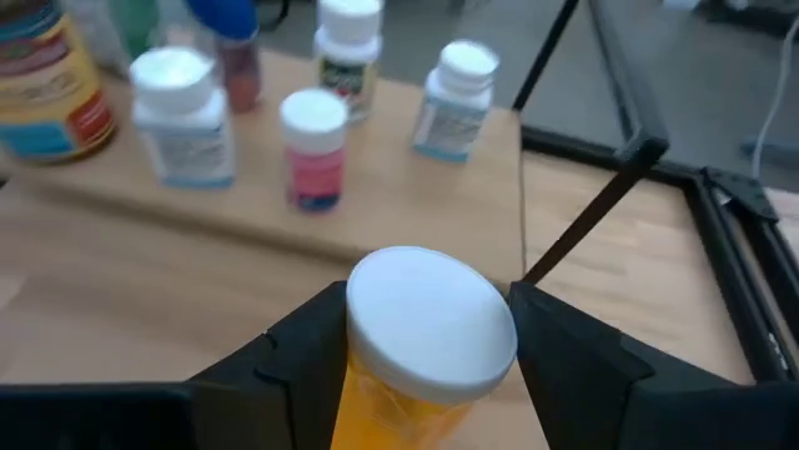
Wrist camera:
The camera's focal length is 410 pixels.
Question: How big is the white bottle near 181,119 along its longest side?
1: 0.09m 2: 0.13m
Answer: 1

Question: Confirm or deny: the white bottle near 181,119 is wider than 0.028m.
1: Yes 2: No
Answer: 1

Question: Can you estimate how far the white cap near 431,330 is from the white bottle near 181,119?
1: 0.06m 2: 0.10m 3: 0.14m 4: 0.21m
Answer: 4

